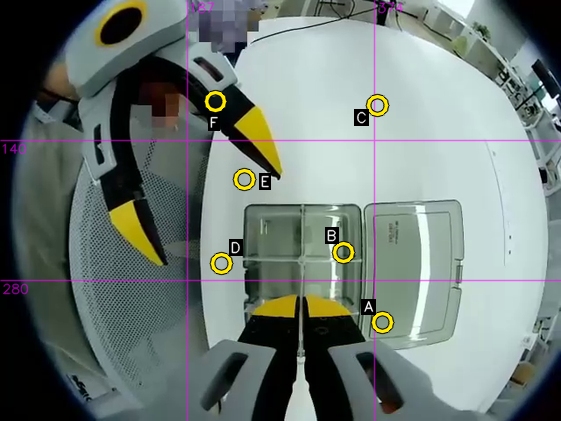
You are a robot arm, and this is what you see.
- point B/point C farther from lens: point C
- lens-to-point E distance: 9.4 inches
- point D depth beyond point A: 2.4 inches
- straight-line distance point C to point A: 12.4 inches
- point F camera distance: 3.5 inches
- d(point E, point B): 6.2 inches
